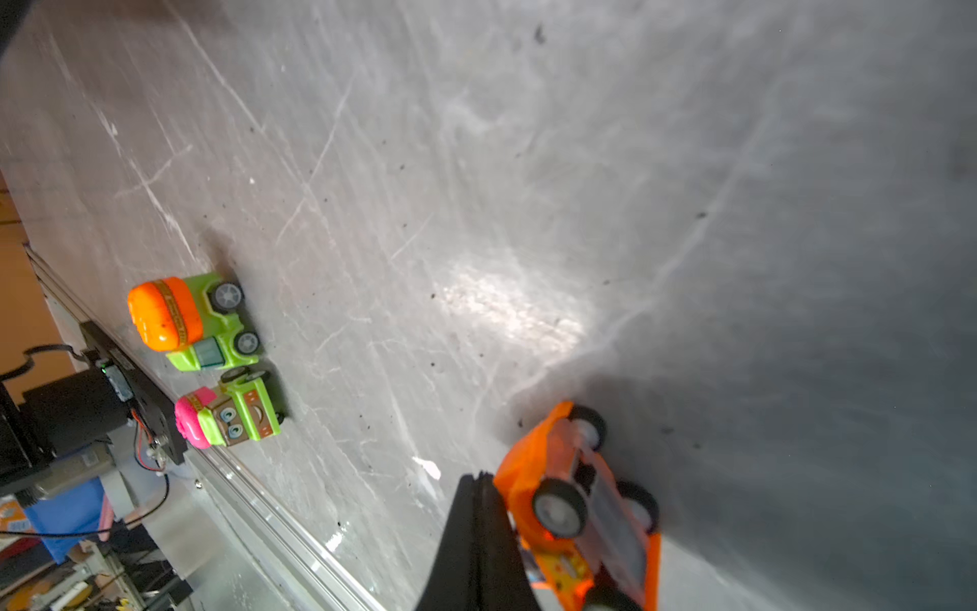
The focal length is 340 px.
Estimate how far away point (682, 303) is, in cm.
7.1
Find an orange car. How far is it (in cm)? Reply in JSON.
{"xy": [585, 518], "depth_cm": 6.7}
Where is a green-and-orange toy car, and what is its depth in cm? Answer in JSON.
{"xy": [184, 316], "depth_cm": 15.1}
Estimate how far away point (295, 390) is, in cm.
17.2
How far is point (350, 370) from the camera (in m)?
0.14
